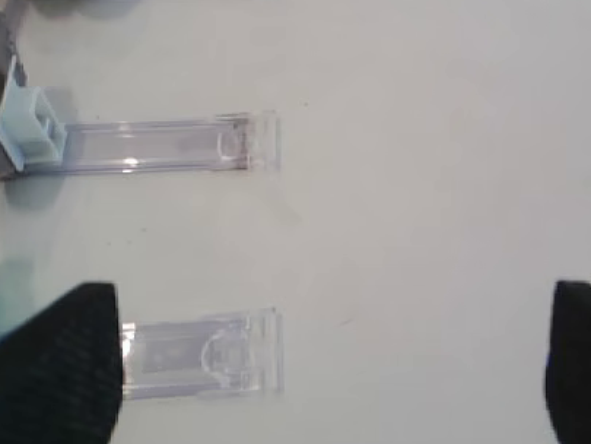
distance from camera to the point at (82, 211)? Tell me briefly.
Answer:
0.344 m.
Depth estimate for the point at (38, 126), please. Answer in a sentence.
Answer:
It's roughly 0.333 m from the lens.
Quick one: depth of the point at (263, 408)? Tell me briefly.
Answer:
Roughly 0.293 m.
